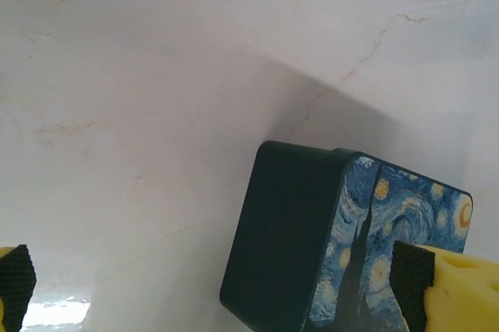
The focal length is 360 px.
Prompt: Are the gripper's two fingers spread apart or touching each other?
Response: The two fingers are spread apart.

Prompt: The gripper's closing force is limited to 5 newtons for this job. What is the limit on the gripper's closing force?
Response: The closing force is limited to 5 newtons.

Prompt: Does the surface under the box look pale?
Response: Yes, the surface under the box is pale.

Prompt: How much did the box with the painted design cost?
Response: I can't tell the price of the box from the photo.

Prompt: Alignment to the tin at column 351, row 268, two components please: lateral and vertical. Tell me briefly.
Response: Approximately 8.3 cm to the right and 9.4 cm down.

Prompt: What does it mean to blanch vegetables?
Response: Boiling them briefly, then cooling them quickly.

